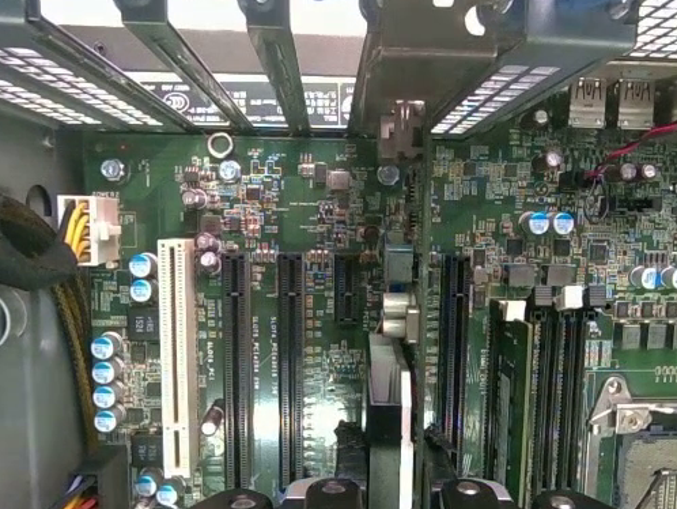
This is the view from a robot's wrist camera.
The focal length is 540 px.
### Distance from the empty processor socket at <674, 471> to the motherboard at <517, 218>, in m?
approx. 0.124 meters

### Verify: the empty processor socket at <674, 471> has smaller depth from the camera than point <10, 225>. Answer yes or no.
no

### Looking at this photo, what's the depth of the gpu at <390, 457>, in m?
approx. 0.127 meters

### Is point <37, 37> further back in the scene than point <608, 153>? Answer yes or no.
no

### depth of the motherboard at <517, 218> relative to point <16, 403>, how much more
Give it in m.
approx. 0.034 meters

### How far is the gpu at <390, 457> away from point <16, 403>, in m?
approx. 0.120 meters

